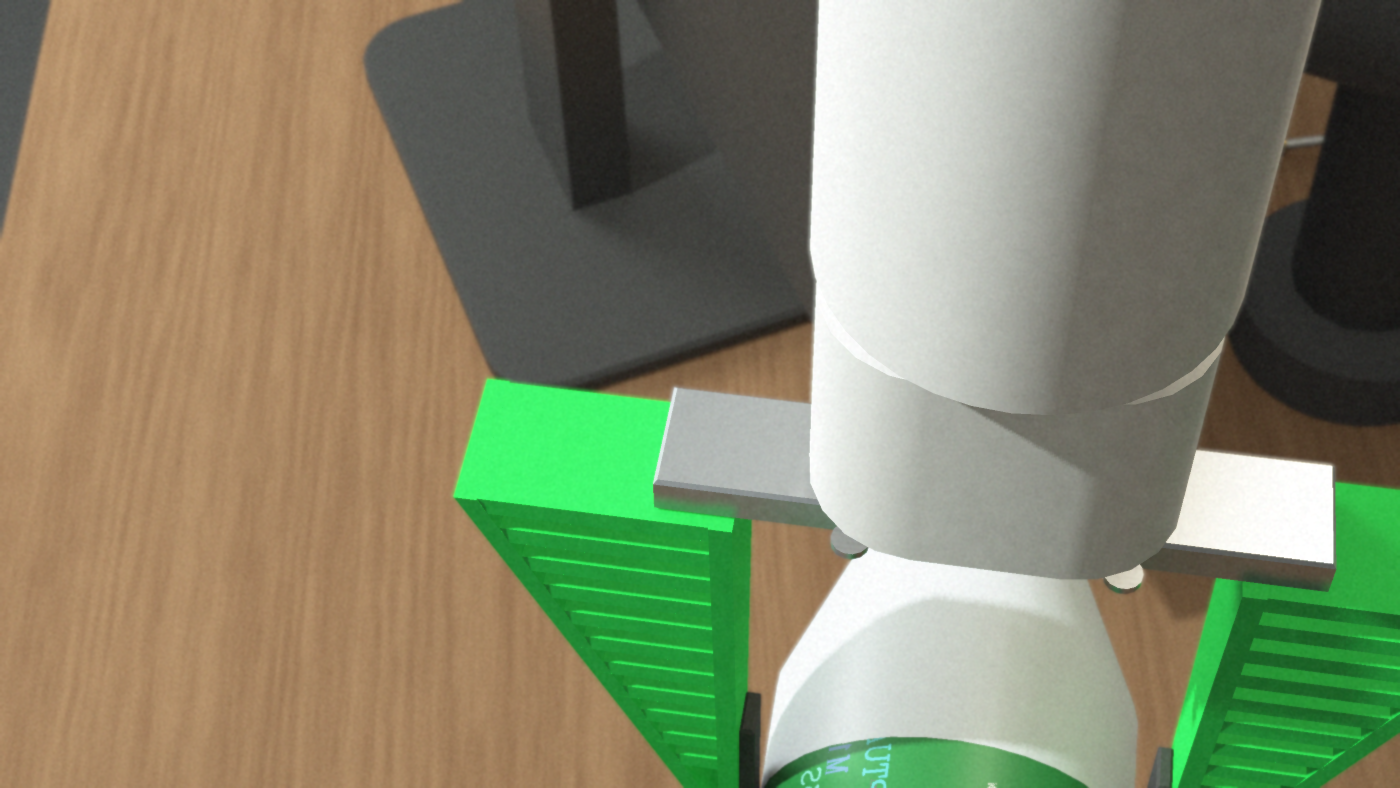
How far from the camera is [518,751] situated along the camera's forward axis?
2.527 ft

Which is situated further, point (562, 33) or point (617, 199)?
point (617, 199)

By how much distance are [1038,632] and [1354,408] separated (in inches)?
19.96

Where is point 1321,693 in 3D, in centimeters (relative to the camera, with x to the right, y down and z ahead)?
(8.3, 4.0, 30.5)

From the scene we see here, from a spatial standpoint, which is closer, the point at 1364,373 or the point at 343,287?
the point at 1364,373

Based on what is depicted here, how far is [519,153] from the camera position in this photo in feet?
3.052

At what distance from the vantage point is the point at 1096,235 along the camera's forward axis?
223mm

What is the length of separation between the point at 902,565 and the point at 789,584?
436 millimetres

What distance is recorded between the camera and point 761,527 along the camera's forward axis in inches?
32.44

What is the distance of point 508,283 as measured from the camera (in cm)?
88.7

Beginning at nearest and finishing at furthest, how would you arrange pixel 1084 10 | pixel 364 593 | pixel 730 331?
pixel 1084 10
pixel 364 593
pixel 730 331

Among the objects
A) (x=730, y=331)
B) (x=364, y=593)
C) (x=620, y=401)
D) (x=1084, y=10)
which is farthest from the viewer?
(x=730, y=331)

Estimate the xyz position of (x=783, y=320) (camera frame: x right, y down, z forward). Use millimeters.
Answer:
(32, -28, 874)

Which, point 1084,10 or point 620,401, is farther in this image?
point 620,401

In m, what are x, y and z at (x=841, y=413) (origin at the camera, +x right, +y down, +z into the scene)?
(0.017, 0.002, 0.268)

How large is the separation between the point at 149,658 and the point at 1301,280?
17.03 inches

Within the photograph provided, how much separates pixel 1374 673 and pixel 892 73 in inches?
4.97

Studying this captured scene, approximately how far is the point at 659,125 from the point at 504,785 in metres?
0.301

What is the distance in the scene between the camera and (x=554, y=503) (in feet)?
0.981

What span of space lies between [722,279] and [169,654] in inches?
9.89

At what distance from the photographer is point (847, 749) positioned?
34.9cm

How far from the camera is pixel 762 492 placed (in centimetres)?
29.2

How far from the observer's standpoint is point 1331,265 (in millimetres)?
811
